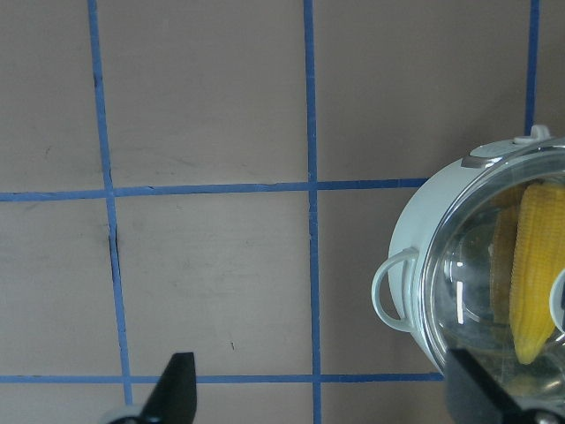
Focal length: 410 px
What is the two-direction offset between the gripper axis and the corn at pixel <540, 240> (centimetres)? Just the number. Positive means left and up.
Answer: (-22.4, 0.9)
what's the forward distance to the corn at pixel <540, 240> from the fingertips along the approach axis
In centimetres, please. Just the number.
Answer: 21.8
